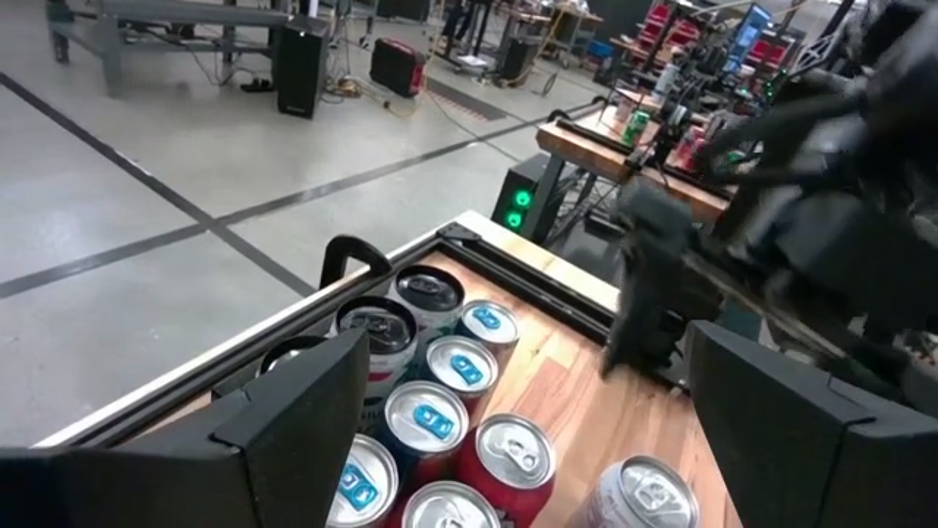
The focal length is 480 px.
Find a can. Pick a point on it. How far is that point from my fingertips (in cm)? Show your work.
Where the fingertips would meet: at (516, 351), depth ≈ 11.0 cm
Can: at (506, 459), depth ≈ 29.6 cm
Forward = object depth - fingertip depth = 29.6 - 11.0 = 18.6 cm
Right of the fingertips ≈ 1.1 cm
Down from the fingertips ≈ 10.1 cm
Straight-line distance = √(forward² + right² + down²) = √(18.6² + 1.1² + 10.1²) = 21.2 cm
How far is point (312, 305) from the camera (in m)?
0.59
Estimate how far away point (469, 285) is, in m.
0.74
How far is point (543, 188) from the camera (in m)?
1.95
